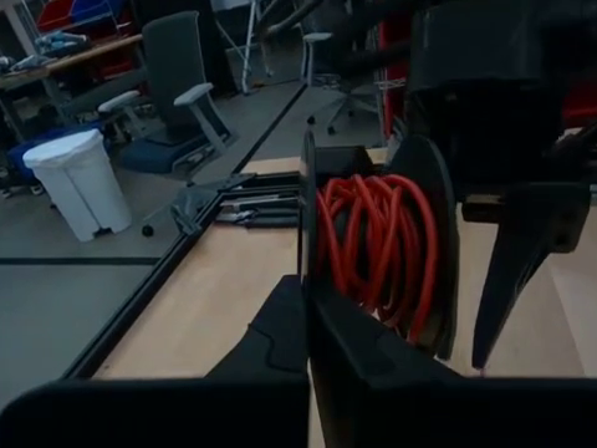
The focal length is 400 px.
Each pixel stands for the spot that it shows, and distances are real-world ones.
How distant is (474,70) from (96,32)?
493.5cm

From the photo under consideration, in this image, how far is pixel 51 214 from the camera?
296.5 cm

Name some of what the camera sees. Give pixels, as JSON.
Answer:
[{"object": "thin red cord", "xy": [378, 243]}]

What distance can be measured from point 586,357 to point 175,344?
1.302ft

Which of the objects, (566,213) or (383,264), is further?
(566,213)

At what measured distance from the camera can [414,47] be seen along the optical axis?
0.535 ft

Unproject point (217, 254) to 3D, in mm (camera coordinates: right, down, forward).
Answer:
(-123, 46, 600)

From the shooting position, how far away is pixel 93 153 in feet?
7.352

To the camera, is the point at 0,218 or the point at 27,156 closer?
the point at 27,156

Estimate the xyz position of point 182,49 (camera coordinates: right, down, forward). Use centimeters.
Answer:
(-59.0, -88.5, 200.3)

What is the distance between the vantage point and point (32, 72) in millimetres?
2852

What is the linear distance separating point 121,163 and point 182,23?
0.805 m

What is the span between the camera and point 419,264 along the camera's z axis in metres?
0.122

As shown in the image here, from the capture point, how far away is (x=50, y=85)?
2.911 m

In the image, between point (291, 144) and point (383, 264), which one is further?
point (291, 144)

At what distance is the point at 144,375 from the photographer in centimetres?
42.4

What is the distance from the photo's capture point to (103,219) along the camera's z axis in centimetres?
242.8

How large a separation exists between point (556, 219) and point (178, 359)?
385 millimetres
